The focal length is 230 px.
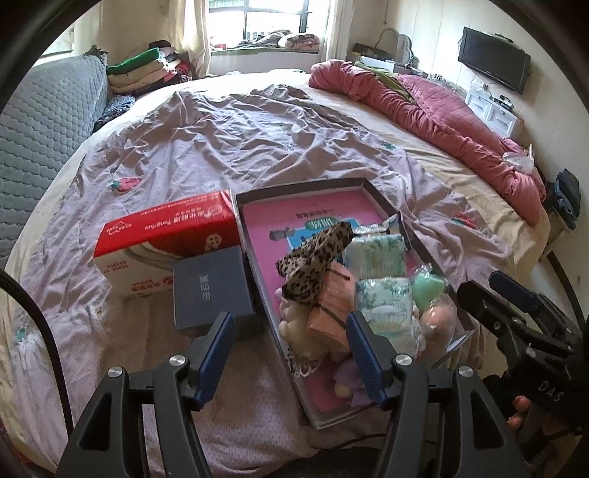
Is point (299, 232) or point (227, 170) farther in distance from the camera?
point (227, 170)

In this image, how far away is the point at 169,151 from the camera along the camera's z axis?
0.440 m

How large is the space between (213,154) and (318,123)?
328mm

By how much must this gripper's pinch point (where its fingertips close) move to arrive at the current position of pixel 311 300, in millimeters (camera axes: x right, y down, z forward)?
(16, 1, 52)

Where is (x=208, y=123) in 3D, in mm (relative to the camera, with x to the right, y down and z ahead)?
(-223, -357, 496)

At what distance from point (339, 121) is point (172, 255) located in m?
0.632

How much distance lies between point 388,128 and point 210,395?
2.852 feet

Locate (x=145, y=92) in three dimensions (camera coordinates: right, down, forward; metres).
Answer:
(-1.060, -1.192, 1.034)

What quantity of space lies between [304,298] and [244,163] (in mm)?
344

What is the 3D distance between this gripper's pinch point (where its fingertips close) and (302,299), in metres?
0.048

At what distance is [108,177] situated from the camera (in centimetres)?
38.0

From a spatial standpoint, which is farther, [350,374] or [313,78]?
[313,78]

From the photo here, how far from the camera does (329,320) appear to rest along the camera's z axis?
175 mm

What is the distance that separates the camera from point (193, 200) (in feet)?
0.760

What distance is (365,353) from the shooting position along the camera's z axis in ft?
0.276

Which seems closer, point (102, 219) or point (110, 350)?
point (110, 350)

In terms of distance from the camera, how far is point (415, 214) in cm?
36.3

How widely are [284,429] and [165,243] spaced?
212mm

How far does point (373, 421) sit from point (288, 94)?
990 millimetres

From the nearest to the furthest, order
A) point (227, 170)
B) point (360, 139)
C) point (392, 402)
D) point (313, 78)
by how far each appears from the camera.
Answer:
point (392, 402) < point (227, 170) < point (360, 139) < point (313, 78)

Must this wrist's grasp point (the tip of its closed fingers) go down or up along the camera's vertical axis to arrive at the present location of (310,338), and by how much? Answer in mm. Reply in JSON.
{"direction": "down", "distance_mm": 33}

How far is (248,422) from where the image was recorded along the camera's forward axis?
0.165 meters

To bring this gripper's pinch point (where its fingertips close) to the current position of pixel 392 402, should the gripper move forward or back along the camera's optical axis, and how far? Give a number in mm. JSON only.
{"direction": "back", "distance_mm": 70}

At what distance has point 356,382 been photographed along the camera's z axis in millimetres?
164

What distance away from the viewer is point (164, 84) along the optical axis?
43.16 inches

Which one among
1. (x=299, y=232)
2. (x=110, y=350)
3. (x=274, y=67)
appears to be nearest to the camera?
(x=110, y=350)

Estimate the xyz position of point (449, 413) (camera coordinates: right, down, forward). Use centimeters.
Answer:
(5.5, 5.5, 5.0)
